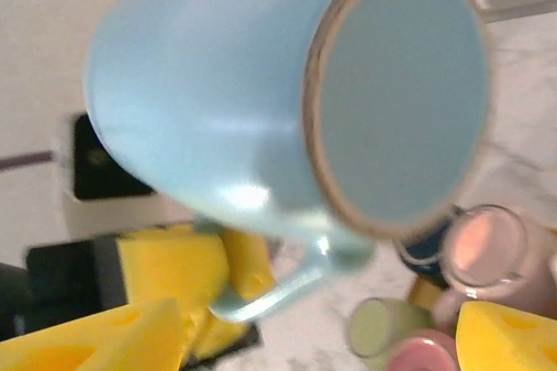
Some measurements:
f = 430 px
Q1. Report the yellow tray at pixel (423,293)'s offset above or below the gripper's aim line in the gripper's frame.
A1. Go 28.7 cm down.

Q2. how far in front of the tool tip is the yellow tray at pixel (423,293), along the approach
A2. Estimated 32.2 cm.

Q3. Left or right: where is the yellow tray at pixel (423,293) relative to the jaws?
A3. The answer is right.

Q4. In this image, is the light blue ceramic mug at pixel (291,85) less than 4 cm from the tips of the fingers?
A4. no

